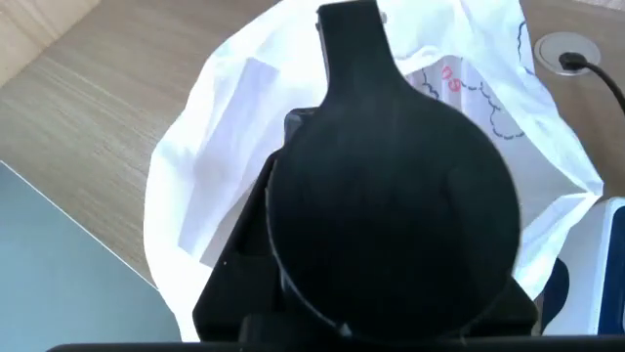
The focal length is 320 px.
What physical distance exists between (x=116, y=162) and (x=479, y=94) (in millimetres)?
343

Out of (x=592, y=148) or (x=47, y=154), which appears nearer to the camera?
(x=592, y=148)

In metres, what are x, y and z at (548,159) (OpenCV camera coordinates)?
(0.135, -0.008, 0.178)

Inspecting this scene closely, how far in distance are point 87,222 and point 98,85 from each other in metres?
0.19

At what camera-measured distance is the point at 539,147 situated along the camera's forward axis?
7.08 inches

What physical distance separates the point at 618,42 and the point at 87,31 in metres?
0.64

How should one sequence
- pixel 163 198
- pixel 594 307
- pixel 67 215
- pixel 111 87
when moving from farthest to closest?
1. pixel 111 87
2. pixel 67 215
3. pixel 163 198
4. pixel 594 307

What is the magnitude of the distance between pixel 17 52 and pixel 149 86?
0.21 meters

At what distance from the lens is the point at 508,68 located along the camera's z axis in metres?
0.19

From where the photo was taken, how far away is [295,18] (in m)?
0.25

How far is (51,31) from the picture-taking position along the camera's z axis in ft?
1.44

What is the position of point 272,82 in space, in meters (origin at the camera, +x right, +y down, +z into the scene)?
(-0.031, -0.079, 0.274)

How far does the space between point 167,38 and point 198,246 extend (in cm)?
30.1

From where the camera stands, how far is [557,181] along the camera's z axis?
18.1 cm

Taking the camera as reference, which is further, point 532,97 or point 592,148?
point 592,148

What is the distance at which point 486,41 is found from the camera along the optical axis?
0.20 meters

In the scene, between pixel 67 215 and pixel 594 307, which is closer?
pixel 594 307

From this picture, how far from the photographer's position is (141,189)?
31.4 centimetres

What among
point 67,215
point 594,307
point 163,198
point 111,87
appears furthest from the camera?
point 111,87

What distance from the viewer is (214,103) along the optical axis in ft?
0.84

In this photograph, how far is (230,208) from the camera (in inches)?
11.01

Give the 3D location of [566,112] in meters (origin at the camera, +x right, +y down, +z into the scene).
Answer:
(0.232, -0.055, 0.282)

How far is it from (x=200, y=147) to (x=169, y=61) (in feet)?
0.65
